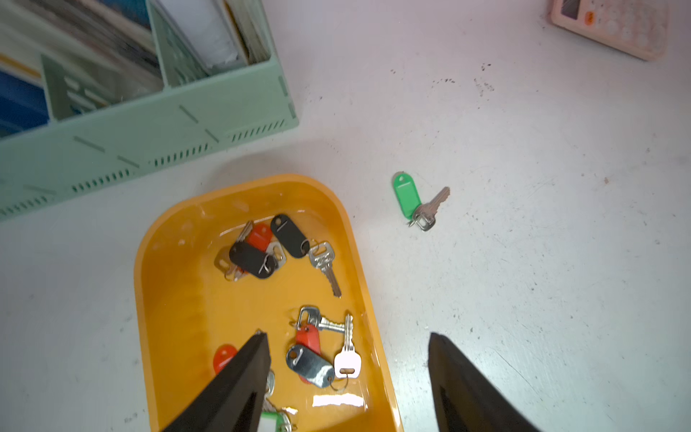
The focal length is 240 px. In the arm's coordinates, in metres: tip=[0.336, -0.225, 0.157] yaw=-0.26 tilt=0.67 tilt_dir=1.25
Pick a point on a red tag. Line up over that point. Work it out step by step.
Red tag: pixel (308, 333)
Where the gripper would land: (339, 298)
Offset right in the picture ≈ -0.029 m
Offset up in the picture ≈ -0.030 m
Picture right, in the arm's axes = (cos(yaw), sin(yaw)) = (cos(-0.26), sin(-0.26)) = (0.966, -0.257)
Picture up, in the arm's axes = (-sin(yaw), cos(yaw)) = (0.257, 0.966)
Move = offset right · picture right + offset up · picture up = -0.029 · (0.966, -0.257) + (-0.030) · (0.257, 0.966) = (-0.036, -0.022) m
New position = tip + move = (0.336, -0.225) + (-0.036, -0.022) = (0.300, -0.247) m
Distance to move = √((-0.036)² + (-0.022)²) = 0.042 m
Lined up to begin with (within 0.02 m)? 0.042 ≥ 0.02, so no
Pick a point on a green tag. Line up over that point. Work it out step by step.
Green tag: pixel (404, 185)
Where the gripper would land: (339, 298)
Offset right in the picture ≈ 0.069 m
Offset up in the picture ≈ 0.107 m
Picture right, in the arm's axes = (cos(yaw), sin(yaw)) = (cos(-0.26), sin(-0.26)) = (0.966, -0.257)
Picture up, in the arm's axes = (-sin(yaw), cos(yaw)) = (0.257, 0.966)
Move = offset right · picture right + offset up · picture up = 0.069 · (0.966, -0.257) + 0.107 · (0.257, 0.966) = (0.094, 0.086) m
New position = tip + move = (0.336, -0.225) + (0.094, 0.086) = (0.430, -0.139) m
Distance to move = √(0.094² + 0.086²) = 0.127 m
Lined up to begin with (within 0.02 m)? 0.127 ≥ 0.02, so no
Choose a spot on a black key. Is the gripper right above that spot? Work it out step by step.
Black key: pixel (286, 231)
Where the gripper would land: (339, 298)
Offset right in the picture ≈ -0.054 m
Offset up in the picture ≈ 0.061 m
Picture right, in the arm's axes = (cos(yaw), sin(yaw)) = (cos(-0.26), sin(-0.26)) = (0.966, -0.257)
Picture up, in the arm's axes = (-sin(yaw), cos(yaw)) = (0.257, 0.966)
Move = offset right · picture right + offset up · picture up = -0.054 · (0.966, -0.257) + 0.061 · (0.257, 0.966) = (-0.036, 0.073) m
New position = tip + move = (0.336, -0.225) + (-0.036, 0.073) = (0.300, -0.152) m
Distance to move = √((-0.036)² + 0.073²) = 0.081 m
Lined up (within 0.02 m)? 0.081 ≥ 0.02, so no
